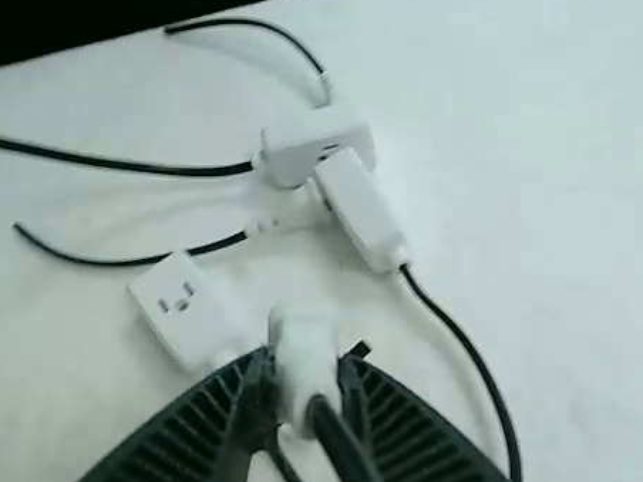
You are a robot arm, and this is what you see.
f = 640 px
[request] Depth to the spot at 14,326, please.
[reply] About 28.8 cm.
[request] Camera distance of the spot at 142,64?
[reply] About 38.8 cm.
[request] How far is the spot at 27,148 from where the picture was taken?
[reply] About 35.3 cm.
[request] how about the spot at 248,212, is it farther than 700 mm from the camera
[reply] No.
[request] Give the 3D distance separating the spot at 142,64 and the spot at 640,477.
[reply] About 33.2 cm.
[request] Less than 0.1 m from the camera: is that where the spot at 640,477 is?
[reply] No.
